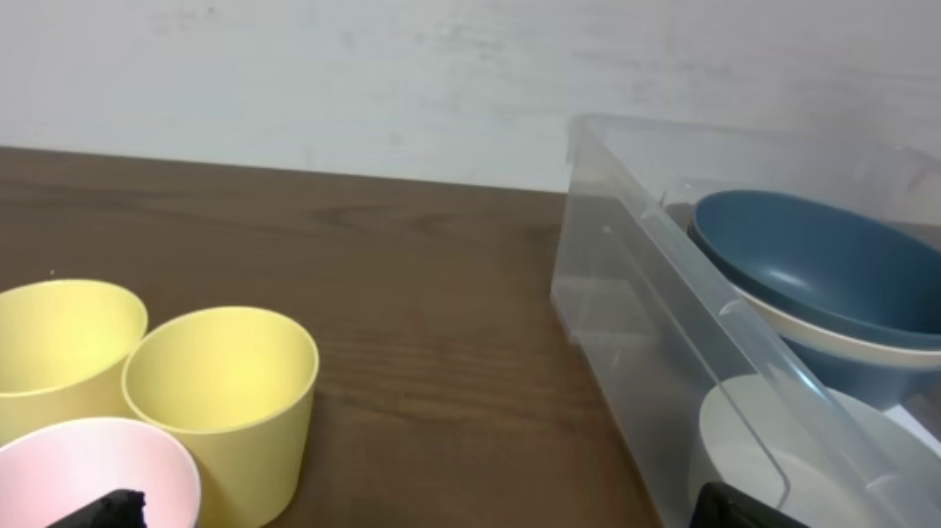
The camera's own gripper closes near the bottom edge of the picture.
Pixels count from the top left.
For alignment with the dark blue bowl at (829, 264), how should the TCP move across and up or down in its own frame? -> 30.1 centimeters to the right, then 7.2 centimeters down
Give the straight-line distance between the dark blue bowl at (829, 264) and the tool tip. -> 43.7 centimeters
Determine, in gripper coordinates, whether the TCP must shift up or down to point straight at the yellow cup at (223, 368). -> down
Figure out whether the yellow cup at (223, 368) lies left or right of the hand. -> left
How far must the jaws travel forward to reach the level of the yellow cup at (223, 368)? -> 16.4 centimeters
